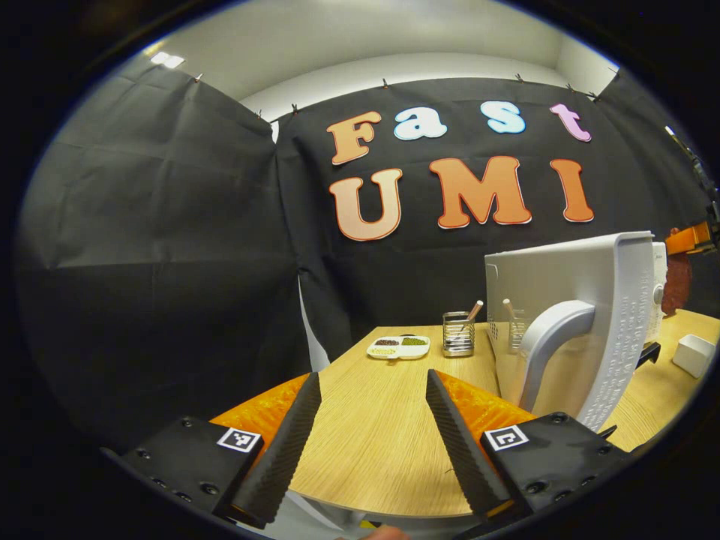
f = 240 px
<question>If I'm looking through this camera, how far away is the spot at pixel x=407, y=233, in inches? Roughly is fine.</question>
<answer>about 36 inches</answer>
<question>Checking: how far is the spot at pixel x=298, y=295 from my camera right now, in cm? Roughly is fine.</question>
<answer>about 103 centimeters</answer>
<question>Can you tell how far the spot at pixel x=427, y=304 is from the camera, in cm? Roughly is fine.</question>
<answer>about 92 centimeters</answer>
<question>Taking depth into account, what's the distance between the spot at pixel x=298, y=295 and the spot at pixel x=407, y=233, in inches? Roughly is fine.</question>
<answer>about 22 inches</answer>
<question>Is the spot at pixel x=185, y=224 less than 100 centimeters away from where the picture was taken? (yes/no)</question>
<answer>yes</answer>
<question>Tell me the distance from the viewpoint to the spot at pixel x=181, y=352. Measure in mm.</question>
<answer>about 500 millimeters</answer>
